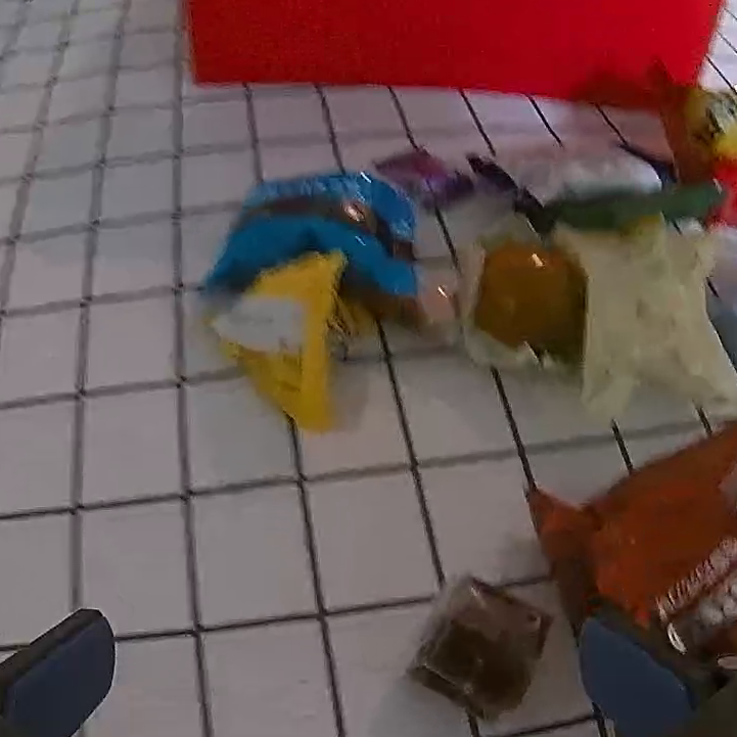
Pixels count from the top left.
1. Quick one: in the image, is the brown Oreo bag near (675, 560) right of the small dark square pack or left of it?
right
2. Against the brown Oreo bag near (675, 560), is the pale green bag near (647, 311) down or up in the picture?
up
3. In the photo, is the pale green bag near (647, 311) further right or further left than the red box near (448, 4)?
right
4. Quick check: is the small dark square pack less than 2 centimeters wide? True or false?
false
5. Toward the small dark square pack, does the red box near (448, 4) need to move up or down in the image?
down
6. With respect to the brown Oreo bag near (675, 560), where is the red box near (448, 4) in depth from the camera: closer or farther?
farther
7. Measured from the camera, is the red box near (448, 4) closer or farther than the small dark square pack?
farther
